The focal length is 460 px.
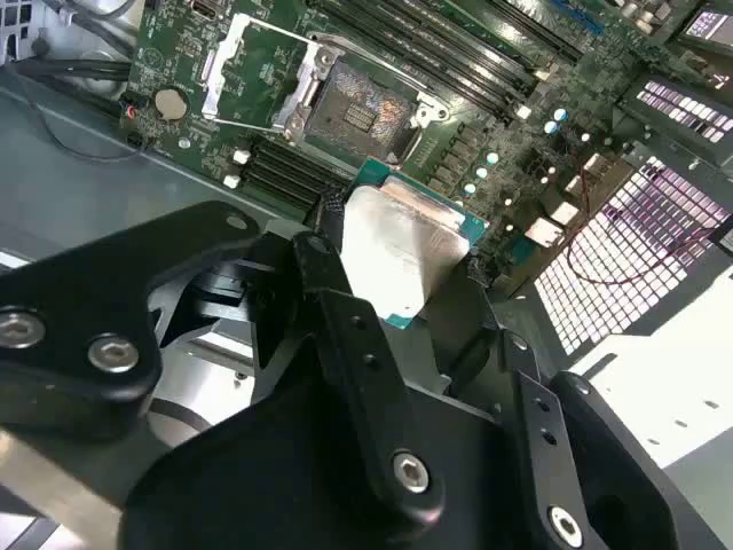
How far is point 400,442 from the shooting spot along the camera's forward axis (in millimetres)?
64

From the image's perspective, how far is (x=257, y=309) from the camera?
4.31 inches

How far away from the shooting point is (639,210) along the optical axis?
26.7 centimetres

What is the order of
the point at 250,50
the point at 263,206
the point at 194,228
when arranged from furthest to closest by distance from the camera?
1. the point at 263,206
2. the point at 250,50
3. the point at 194,228

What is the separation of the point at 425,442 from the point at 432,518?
0.035 feet

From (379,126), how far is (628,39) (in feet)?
0.491

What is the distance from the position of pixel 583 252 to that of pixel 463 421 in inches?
9.82

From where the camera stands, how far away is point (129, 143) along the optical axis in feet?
1.017

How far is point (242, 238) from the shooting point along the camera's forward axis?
0.098 meters

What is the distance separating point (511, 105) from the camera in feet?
0.936

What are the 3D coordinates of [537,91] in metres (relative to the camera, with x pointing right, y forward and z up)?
(0.109, 0.283, 0.114)

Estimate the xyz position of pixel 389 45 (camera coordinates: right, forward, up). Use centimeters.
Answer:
(1.6, 27.5, 13.8)

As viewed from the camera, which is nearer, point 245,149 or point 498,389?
point 498,389

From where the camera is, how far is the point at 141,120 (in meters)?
0.306

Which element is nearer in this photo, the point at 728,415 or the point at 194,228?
the point at 194,228

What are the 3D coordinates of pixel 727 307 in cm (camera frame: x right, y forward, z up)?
(32.8, 40.5, -3.1)

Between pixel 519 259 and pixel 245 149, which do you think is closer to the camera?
pixel 245 149

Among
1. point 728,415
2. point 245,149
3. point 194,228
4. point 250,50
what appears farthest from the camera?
point 728,415

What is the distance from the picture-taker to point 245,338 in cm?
22.5

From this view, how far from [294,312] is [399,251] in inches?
2.10

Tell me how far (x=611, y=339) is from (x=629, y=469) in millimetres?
158

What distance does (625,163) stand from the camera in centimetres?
29.1
